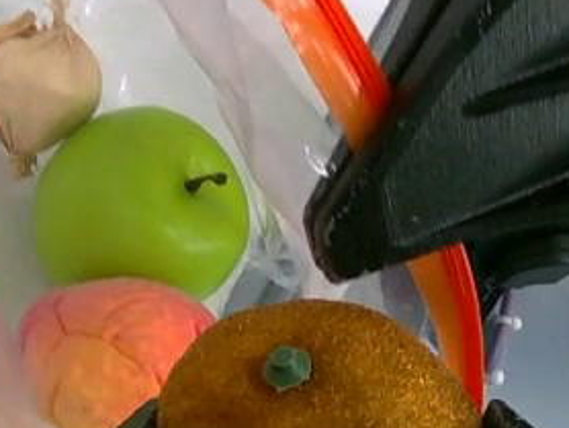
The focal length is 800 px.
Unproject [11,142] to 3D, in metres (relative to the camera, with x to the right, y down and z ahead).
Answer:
(-0.102, -0.026, 0.308)

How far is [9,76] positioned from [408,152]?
8.19 inches

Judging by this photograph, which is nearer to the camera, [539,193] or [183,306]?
[539,193]

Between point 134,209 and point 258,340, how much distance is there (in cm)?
18.4

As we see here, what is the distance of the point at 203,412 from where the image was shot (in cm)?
11.3

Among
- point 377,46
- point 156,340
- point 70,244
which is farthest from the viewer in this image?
point 377,46

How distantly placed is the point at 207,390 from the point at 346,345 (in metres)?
0.021

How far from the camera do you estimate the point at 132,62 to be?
395mm

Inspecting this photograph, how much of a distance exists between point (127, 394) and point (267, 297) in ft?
0.507

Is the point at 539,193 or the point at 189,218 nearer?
the point at 539,193

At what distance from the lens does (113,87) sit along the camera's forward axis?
0.384 meters

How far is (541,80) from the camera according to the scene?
5.27 inches

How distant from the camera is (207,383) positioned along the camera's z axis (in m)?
0.115

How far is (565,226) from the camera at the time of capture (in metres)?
0.349

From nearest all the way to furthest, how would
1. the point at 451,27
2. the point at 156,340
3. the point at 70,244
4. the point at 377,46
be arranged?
the point at 451,27
the point at 156,340
the point at 70,244
the point at 377,46

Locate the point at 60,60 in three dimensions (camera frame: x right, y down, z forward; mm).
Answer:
(-82, -55, 303)

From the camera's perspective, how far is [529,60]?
0.133m

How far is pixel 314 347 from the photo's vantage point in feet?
0.376

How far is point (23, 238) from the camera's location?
323 mm

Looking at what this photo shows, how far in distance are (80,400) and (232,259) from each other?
9.0cm

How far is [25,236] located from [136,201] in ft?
0.198

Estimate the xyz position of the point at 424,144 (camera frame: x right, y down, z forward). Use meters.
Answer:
(0.023, -0.011, 0.131)

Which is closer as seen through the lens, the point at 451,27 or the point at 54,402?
the point at 451,27
